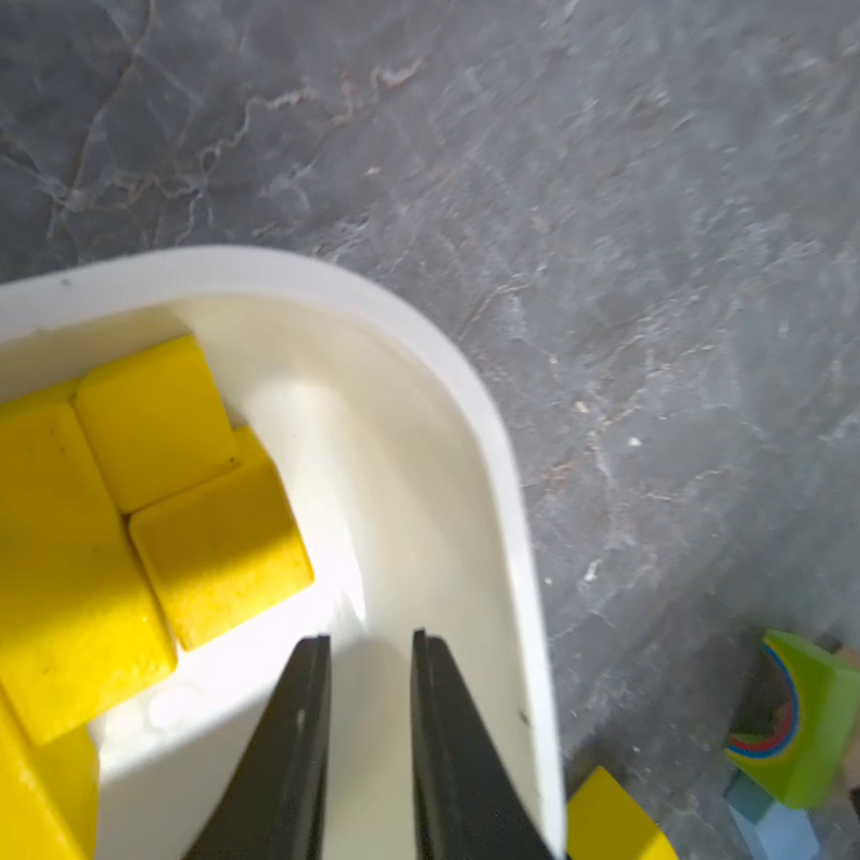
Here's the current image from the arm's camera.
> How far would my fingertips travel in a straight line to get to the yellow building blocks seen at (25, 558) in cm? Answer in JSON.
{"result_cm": 6.4}
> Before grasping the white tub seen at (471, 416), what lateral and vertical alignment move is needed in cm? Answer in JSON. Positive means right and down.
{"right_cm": 1.7, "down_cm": -4.2}
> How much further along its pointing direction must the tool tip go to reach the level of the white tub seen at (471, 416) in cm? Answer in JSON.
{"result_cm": 1.3}
